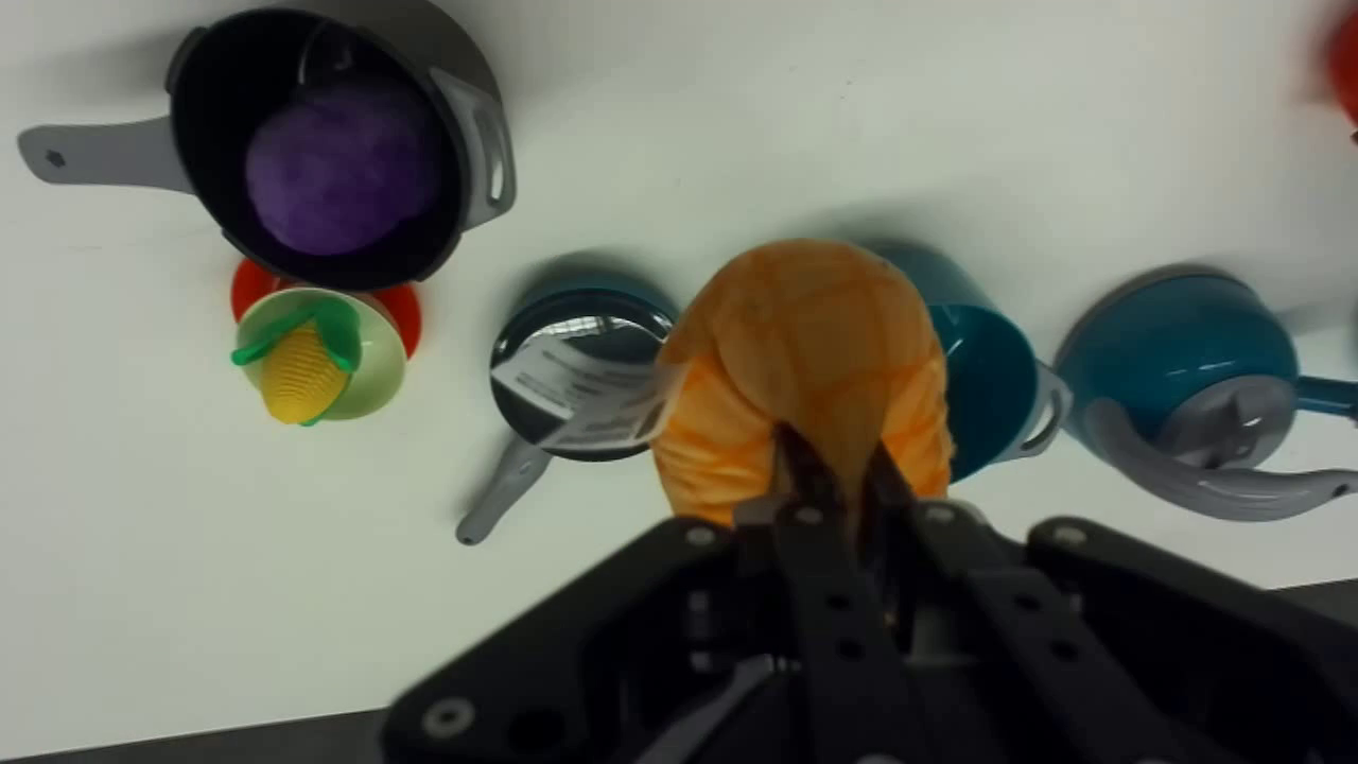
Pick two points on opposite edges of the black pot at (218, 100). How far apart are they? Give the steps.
Real size: about 19.6 cm
Edge pixels: (36, 174), (507, 131)
Size in pixels = sqrt((507 - 36)^2 + (174 - 131)^2) = 473 px
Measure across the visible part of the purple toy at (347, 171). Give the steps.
Real size: about 6.6 cm
Edge pixels: (307, 90), (381, 238)
Size in pixels = sqrt((381 - 307)^2 + (238 - 90)^2) = 165 px
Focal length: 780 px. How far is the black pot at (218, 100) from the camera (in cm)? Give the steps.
Distance from the camera = focal length * real size / size in pixels = 780 * 19.6 / 473 = 32.3 cm
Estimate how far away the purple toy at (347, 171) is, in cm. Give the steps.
Distance from the camera = focal length * real size / size in pixels = 780 * 6.6 / 165 = 31.2 cm
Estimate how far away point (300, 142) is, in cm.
30.5
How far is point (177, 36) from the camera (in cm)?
34.9
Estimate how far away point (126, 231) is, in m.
0.394
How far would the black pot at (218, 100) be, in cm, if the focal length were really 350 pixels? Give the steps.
Distance from the camera = focal length * real size / size in pixels = 350 * 19.6 / 473 = 14.5 cm
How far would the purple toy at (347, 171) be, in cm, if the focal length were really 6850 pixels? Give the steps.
Distance from the camera = focal length * real size / size in pixels = 6850 * 6.6 / 165 = 274.0 cm
